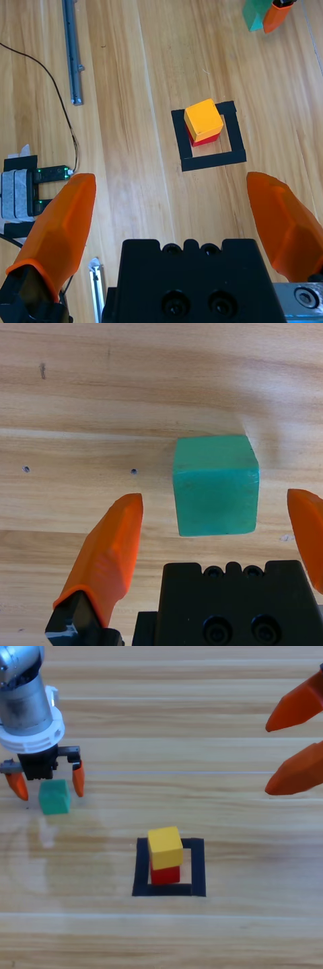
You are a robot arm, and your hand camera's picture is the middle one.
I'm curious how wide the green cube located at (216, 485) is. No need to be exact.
4 centimetres.
